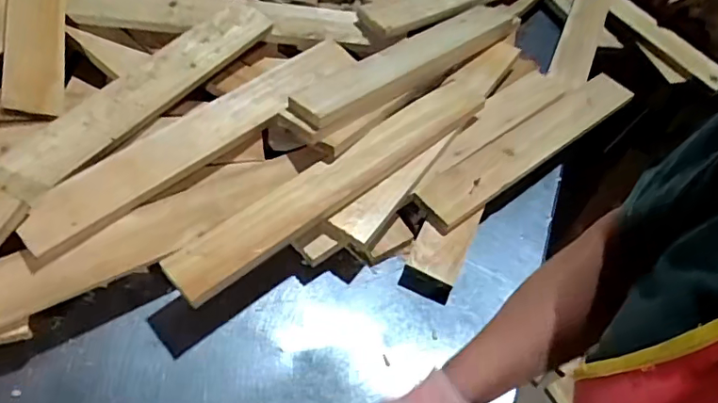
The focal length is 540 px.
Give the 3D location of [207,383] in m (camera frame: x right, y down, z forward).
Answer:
(-0.175, 0.210, 0.619)

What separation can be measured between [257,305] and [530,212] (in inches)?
16.76

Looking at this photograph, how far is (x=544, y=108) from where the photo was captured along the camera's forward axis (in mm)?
868

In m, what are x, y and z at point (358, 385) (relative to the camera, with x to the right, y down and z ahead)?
(-0.001, 0.216, 0.629)

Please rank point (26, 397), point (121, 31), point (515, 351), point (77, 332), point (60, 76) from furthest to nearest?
point (121, 31) → point (60, 76) → point (77, 332) → point (26, 397) → point (515, 351)

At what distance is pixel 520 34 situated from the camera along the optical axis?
108.7 cm

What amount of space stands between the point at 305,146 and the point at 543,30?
2.216 ft

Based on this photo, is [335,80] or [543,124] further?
[543,124]

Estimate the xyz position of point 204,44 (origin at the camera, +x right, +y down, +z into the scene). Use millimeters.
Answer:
(-226, -230, 787)

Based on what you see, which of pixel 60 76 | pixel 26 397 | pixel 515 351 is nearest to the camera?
pixel 515 351

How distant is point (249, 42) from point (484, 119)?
38.4 centimetres

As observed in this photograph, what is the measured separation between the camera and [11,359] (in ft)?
2.055

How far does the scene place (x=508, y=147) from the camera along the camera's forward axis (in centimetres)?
82.2

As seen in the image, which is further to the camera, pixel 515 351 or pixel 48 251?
pixel 48 251

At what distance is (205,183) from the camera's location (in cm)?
69.8

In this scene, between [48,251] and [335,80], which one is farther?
[335,80]

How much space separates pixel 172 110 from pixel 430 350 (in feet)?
1.538

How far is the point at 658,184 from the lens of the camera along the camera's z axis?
40.4 cm

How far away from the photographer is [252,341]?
0.650 m

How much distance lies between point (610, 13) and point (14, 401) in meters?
1.233

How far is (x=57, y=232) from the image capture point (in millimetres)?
613

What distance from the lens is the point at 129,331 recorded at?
655 millimetres

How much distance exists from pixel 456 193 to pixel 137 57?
528 millimetres
